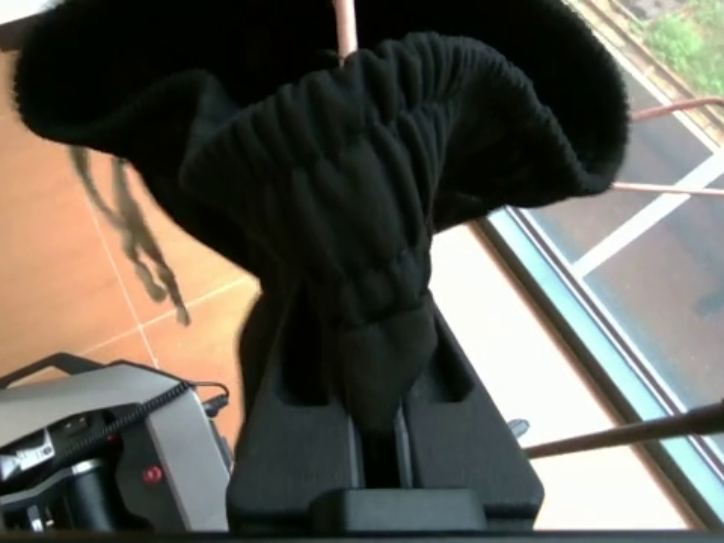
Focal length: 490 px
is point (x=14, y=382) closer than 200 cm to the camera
Yes.

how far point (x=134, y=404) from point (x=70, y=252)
About 63.5 cm.

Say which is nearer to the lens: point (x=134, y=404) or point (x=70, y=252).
Point (x=134, y=404).

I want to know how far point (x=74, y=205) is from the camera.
About 137.6 cm.

